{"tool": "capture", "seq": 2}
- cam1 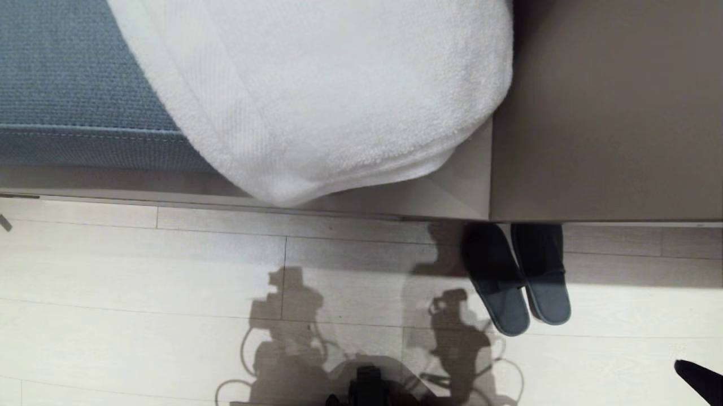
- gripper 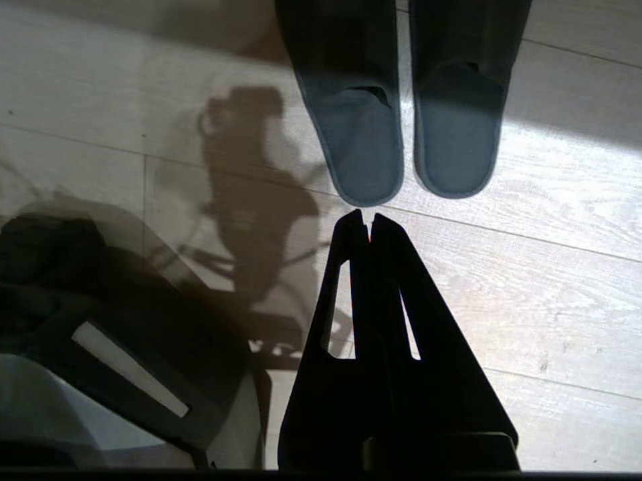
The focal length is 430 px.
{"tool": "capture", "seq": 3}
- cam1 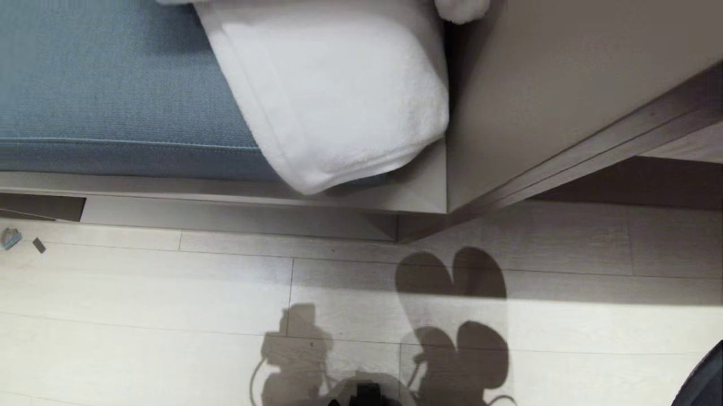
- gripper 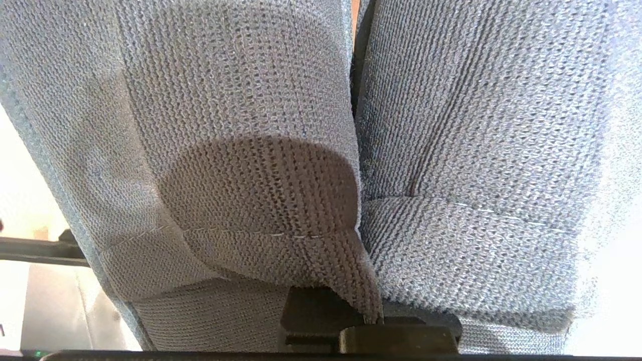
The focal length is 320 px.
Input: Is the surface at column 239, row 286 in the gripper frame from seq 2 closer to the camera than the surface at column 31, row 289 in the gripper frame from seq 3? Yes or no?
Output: no
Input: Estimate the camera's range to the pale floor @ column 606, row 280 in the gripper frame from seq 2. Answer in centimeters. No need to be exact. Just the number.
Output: 50
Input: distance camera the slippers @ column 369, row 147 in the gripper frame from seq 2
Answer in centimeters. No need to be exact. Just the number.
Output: 45
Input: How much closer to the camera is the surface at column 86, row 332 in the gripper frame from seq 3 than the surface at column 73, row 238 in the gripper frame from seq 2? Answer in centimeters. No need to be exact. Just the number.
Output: 15
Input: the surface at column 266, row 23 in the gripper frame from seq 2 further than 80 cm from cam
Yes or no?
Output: no
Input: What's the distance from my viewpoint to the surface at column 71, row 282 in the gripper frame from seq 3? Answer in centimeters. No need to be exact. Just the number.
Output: 32
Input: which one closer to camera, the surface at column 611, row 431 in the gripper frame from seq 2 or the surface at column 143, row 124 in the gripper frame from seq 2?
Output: surface at column 143, row 124 in the gripper frame from seq 2
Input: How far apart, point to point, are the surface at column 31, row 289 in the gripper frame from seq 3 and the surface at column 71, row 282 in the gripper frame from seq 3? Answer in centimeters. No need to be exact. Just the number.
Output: 4
